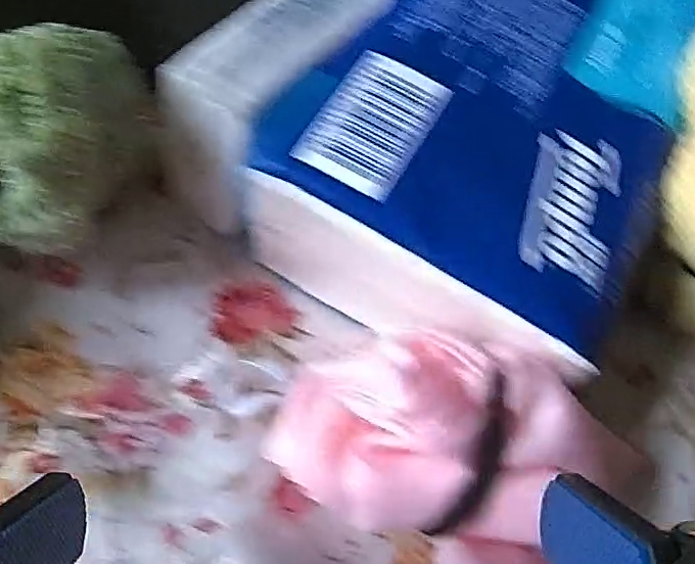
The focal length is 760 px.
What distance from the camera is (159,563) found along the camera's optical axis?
7.03 inches

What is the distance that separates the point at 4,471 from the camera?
0.178m

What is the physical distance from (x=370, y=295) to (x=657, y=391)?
95 millimetres

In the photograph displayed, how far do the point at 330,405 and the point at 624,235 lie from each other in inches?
3.33

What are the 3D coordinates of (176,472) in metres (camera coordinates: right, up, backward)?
(-0.044, -0.049, -0.189)

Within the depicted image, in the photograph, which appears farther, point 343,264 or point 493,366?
point 343,264

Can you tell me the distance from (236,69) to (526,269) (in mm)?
89

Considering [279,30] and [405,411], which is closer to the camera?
[405,411]

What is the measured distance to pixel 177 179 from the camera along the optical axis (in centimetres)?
21.4

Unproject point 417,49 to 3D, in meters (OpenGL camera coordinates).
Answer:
(0.019, 0.062, -0.195)

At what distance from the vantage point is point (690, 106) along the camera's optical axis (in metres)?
0.201

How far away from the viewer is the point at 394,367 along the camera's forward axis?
170 mm

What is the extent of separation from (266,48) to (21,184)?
0.074 meters

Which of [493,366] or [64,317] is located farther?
[64,317]

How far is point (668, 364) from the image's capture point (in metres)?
0.221

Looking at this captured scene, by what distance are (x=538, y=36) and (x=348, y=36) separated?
54 millimetres

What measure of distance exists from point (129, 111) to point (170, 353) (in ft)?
0.215

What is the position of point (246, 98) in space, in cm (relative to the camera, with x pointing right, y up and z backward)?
(-2.5, 4.6, -18.6)

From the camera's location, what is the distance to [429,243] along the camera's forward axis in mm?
175

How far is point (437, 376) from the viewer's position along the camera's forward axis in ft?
0.556

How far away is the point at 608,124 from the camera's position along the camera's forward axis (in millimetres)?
195
